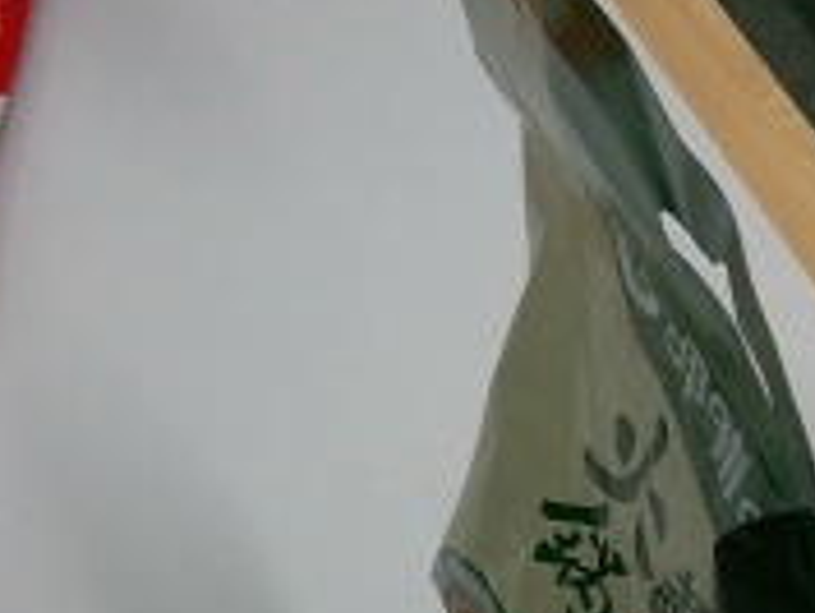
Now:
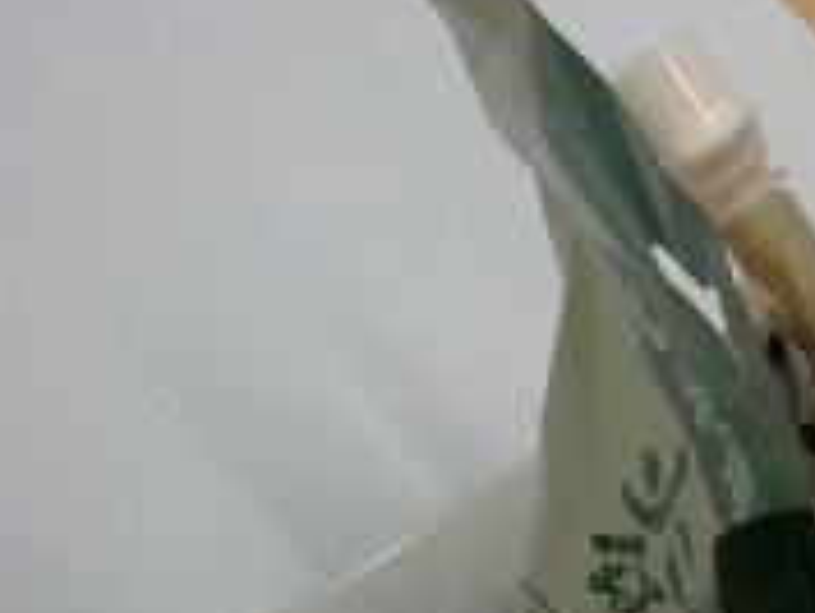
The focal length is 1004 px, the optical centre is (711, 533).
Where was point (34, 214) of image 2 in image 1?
[302, 511]
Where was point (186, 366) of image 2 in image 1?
out of view
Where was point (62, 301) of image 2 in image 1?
[321, 591]
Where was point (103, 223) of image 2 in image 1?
[353, 523]
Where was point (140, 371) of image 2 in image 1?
out of view
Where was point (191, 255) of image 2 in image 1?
[419, 558]
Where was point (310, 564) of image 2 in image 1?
out of view
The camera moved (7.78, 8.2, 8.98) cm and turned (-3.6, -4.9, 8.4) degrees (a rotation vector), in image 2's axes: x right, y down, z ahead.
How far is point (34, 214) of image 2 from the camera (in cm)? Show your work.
Match in image 1: (302, 511)
Lens distortion: too large to triangulate
Depth ≈ 29.2 cm
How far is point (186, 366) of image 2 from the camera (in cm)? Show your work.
Match in image 1: out of view, so can't triangulate
Depth ≈ 28.2 cm
